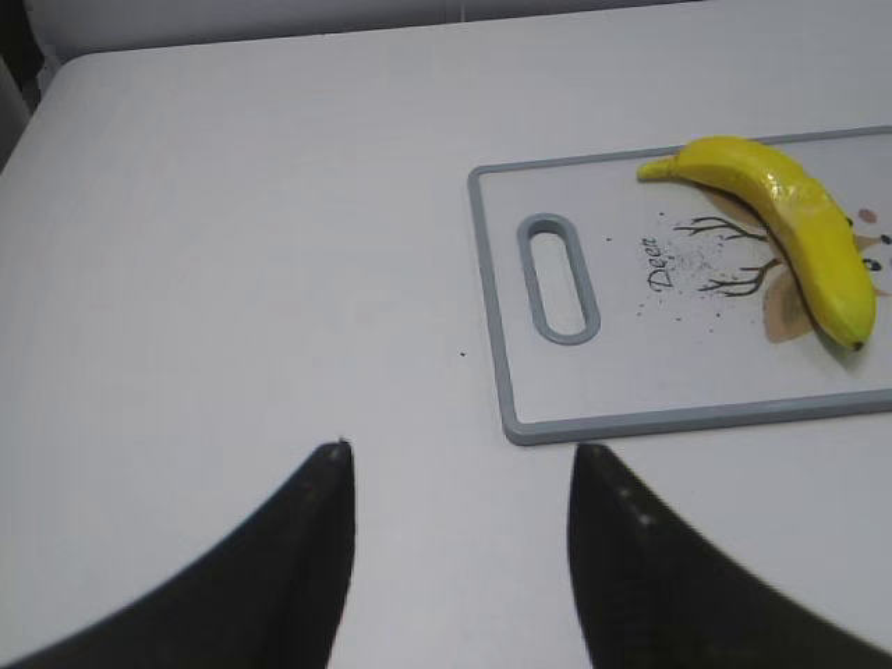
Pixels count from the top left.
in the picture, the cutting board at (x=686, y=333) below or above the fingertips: above
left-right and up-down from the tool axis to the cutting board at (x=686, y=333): 135 mm to the right, 79 mm down
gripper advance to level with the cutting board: 271 mm
